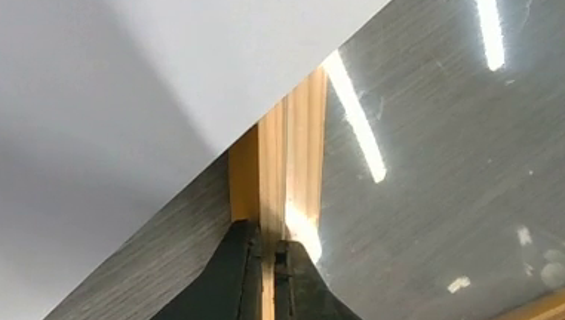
Which has the larger depth value, the surface at [239, 239] or the surface at [378, 45]? surface at [378, 45]
distance camera the surface at [152, 199]
(Unit: centimetres) Just the number. 12.4
Tell me how far into the scene the surface at [24, 119] sits, measured from the camera. (Unit: centimetres) Just the number. 10.5
Depth estimate for the surface at [77, 22], please. (Unit: centimetres) Just the number. 9.9
